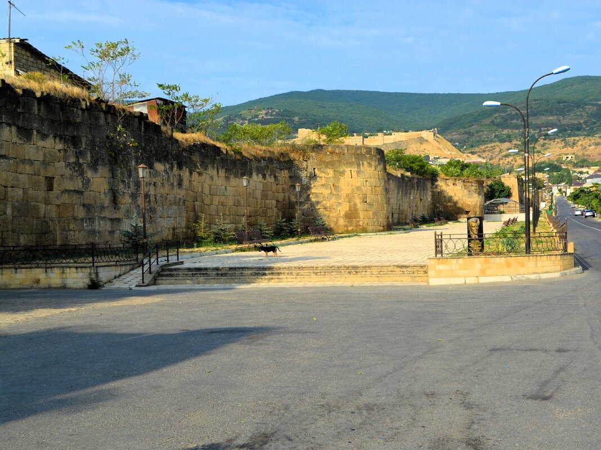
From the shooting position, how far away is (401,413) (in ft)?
17.8

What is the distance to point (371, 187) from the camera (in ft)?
127

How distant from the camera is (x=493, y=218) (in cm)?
6606

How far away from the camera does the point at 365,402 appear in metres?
5.75

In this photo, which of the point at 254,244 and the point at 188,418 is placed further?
the point at 254,244

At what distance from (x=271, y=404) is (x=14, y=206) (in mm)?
15477

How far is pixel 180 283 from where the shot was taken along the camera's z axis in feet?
59.7

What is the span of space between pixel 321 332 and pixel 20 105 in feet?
46.6

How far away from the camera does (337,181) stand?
37.7 metres

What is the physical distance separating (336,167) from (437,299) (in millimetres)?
25260

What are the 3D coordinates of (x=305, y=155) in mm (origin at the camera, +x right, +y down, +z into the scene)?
(339, -4426, 37531)

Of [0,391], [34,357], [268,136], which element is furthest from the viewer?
[268,136]

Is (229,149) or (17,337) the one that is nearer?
(17,337)

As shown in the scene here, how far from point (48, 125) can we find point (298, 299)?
1140 cm

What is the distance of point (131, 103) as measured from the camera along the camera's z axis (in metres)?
28.1

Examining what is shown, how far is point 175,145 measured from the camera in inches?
1049

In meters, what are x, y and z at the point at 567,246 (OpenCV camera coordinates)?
(8.47, 0.70, 18.77)

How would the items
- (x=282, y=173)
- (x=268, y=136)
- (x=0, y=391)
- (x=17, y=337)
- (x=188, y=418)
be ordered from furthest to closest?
(x=268, y=136), (x=282, y=173), (x=17, y=337), (x=0, y=391), (x=188, y=418)

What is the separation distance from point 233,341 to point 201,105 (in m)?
34.5

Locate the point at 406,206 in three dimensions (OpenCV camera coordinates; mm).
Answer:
(9300, -1637, 52156)

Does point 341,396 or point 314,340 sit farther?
point 314,340

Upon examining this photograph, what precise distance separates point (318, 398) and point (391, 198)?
138ft

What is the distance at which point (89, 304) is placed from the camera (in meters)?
13.3
